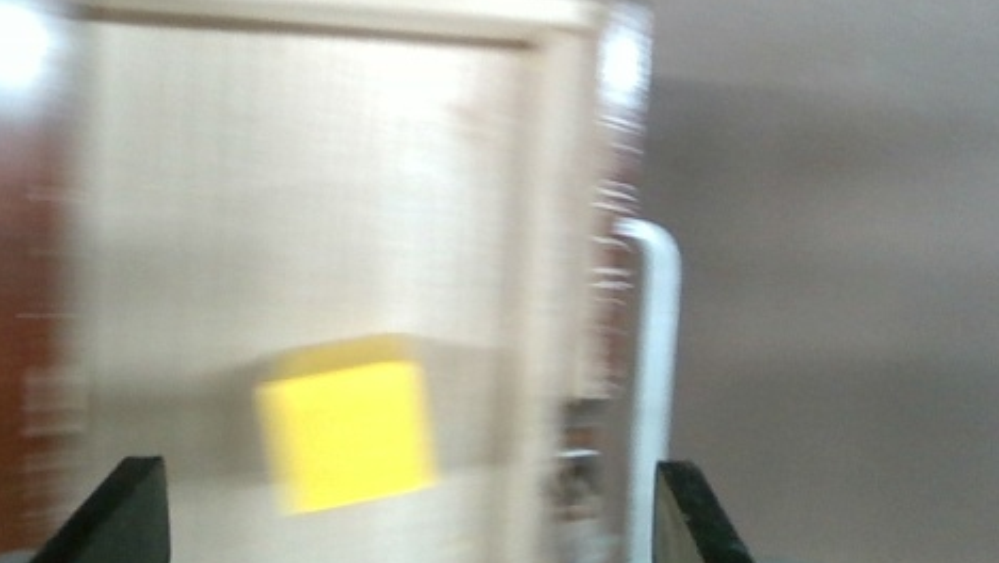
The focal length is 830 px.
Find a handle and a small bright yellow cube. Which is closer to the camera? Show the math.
Handle: at (661, 263), depth ≈ 46.5 cm
Small bright yellow cube: at (339, 406), depth ≈ 29.5 cm
Compare the depths: 29.5 < 46.5
Closer to the camera: small bright yellow cube
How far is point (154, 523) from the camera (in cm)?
14.5
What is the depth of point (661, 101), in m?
0.461
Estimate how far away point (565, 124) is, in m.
0.312
